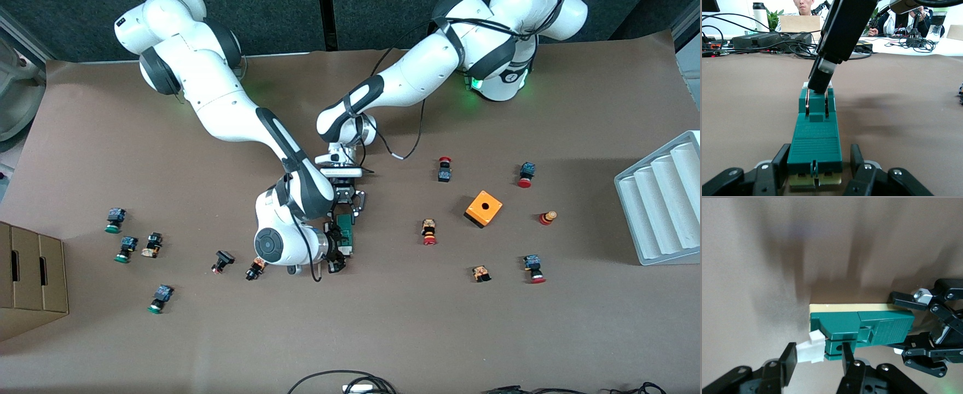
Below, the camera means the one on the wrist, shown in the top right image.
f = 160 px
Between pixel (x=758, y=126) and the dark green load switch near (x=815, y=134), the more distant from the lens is pixel (x=758, y=126).
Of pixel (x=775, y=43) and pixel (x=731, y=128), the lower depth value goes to pixel (x=731, y=128).
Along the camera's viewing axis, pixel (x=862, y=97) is 28.6 centimetres out.
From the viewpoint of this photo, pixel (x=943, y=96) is 29.0 centimetres away.
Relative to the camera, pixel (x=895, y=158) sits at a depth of 16.3 centimetres.
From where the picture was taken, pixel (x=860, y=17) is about 13.5 centimetres away.
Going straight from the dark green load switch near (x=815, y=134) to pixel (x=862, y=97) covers 15.9 centimetres.
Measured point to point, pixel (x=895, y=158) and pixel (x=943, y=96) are 20.0 centimetres apart.
